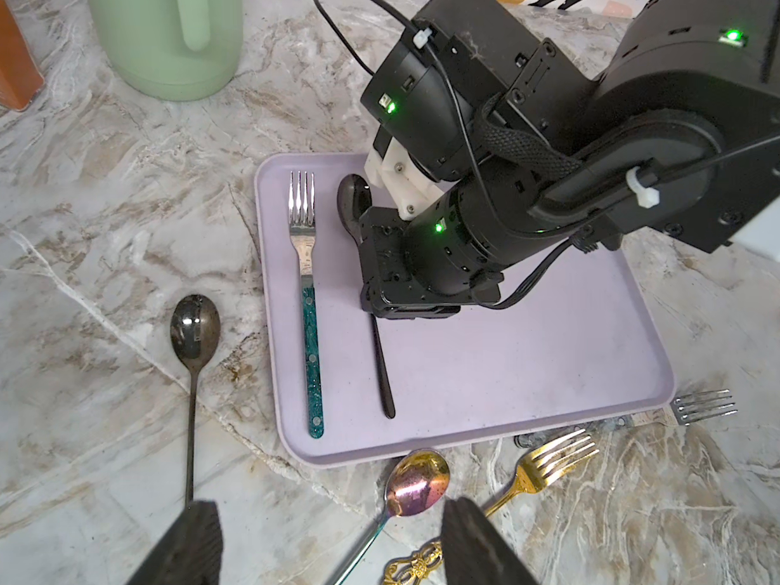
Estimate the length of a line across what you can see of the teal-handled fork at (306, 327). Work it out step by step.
Actual size ≈ 22.1 cm
Edge pixels: (300, 171), (311, 436)
Size in pixels = √((311 − 300)² + (436 − 171)²) = 265 px
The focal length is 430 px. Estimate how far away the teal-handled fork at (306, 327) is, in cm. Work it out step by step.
Depth = focal length × actual size ÷ size in pixels = 430 × 22.1 ÷ 265 = 35.9 cm
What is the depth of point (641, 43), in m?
0.155
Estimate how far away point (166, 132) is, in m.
0.401
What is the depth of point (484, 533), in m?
0.079
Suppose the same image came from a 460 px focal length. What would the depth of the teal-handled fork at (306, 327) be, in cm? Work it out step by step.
Depth = focal length × actual size ÷ size in pixels = 460 × 22.1 ÷ 265 = 38.4 cm
